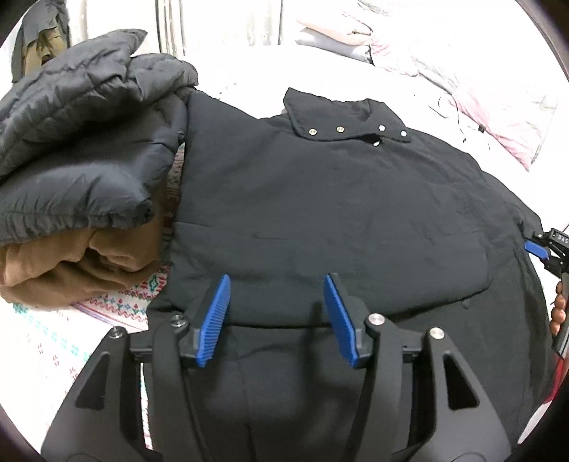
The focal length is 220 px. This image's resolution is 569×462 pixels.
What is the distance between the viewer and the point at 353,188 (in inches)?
8.16

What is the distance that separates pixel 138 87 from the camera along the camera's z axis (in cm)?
7.4

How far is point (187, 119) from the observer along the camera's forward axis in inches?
6.31

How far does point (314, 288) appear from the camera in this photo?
0.141 metres

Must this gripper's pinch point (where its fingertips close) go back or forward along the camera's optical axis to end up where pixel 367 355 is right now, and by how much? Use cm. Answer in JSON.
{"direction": "back", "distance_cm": 7.1}

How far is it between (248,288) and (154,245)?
7.4 centimetres

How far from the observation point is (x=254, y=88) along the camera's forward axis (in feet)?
1.464

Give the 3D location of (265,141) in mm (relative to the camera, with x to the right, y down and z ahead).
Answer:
(-11, -78, 199)

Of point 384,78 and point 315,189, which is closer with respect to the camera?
point 315,189

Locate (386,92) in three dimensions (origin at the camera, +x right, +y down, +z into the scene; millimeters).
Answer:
(393, -469, 604)

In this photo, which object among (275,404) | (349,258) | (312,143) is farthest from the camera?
(312,143)

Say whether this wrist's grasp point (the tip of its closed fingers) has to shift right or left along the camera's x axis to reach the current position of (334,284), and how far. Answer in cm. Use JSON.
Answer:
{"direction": "right", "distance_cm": 2.9}

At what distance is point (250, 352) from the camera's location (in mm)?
127

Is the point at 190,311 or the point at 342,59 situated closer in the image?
the point at 190,311

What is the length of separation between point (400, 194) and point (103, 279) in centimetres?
29.3

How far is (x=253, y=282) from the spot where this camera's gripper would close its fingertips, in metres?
0.017

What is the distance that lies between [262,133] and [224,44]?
210.5 cm

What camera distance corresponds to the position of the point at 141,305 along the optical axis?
0.140m

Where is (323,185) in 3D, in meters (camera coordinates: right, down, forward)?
(0.044, -0.036, 0.201)

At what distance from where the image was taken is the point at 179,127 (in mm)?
139

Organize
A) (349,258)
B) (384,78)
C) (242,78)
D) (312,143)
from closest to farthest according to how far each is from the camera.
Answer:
1. (349,258)
2. (312,143)
3. (242,78)
4. (384,78)

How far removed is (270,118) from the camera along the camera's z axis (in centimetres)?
28.9

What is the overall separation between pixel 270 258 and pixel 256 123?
137 millimetres

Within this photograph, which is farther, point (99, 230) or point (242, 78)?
point (242, 78)

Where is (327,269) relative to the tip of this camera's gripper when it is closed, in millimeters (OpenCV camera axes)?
(36, -2, 19)

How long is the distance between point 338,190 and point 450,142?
534 mm

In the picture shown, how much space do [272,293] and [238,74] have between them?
630mm
